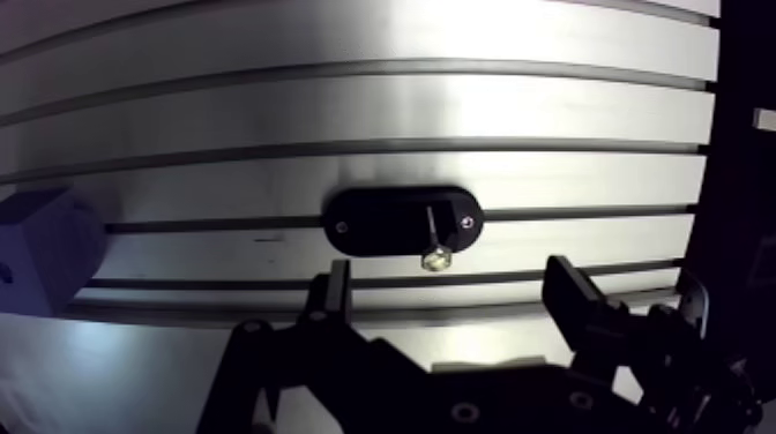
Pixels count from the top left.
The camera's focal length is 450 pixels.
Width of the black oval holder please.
Approx. 44mm

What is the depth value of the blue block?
Approx. 241mm

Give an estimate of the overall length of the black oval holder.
Approx. 105mm

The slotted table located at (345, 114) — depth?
Approx. 268mm

